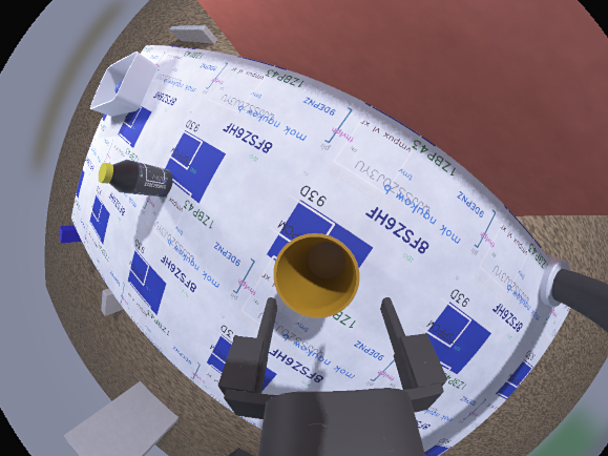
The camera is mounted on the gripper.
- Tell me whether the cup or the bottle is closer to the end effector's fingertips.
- The cup
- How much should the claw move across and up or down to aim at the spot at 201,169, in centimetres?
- Left 20 centimetres / up 8 centimetres
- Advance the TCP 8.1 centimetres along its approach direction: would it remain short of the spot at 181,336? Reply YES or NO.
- YES
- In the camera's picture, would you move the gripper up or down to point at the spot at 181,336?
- Down
